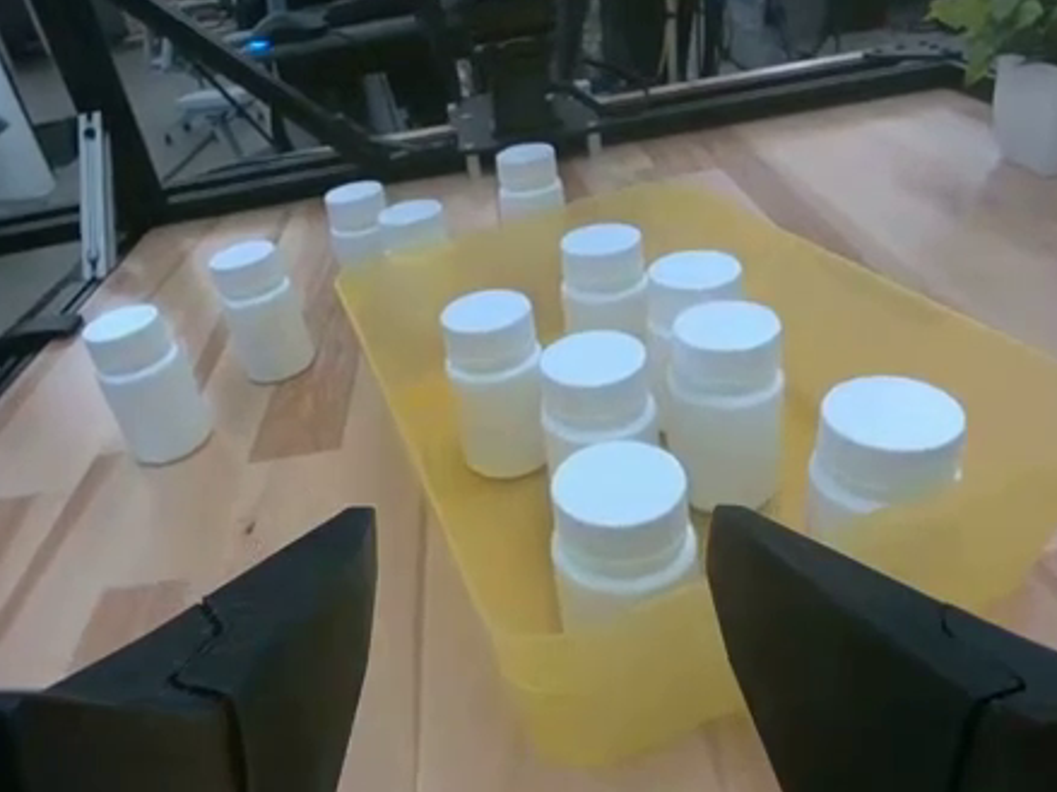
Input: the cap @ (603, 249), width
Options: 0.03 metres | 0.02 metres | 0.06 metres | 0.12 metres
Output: 0.03 metres
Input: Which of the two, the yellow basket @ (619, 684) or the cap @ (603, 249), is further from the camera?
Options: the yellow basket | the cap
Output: the cap
